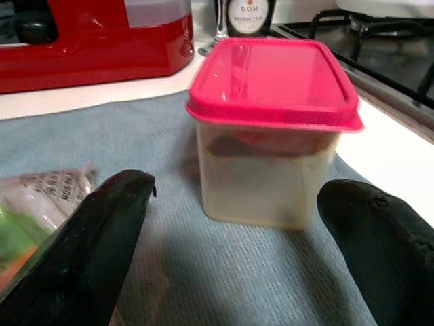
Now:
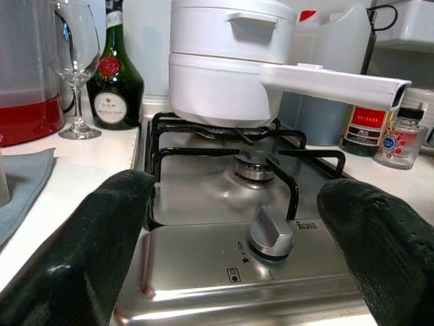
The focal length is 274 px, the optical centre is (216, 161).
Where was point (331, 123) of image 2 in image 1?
out of view
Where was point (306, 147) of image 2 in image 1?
out of view
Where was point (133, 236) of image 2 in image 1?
on the gripper
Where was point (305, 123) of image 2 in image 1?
out of view
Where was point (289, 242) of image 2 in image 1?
out of view
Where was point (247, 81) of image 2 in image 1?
out of view
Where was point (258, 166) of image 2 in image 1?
out of view
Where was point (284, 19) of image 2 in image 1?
out of view
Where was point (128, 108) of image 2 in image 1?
[268, 11]
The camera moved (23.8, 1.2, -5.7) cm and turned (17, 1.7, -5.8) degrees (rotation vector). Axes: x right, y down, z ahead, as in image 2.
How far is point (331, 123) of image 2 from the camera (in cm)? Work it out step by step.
In image 1: out of view, so can't triangulate
Depth: about 52.8 cm
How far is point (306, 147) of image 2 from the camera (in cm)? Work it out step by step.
In image 1: out of view, so can't triangulate
Depth: about 53.7 cm
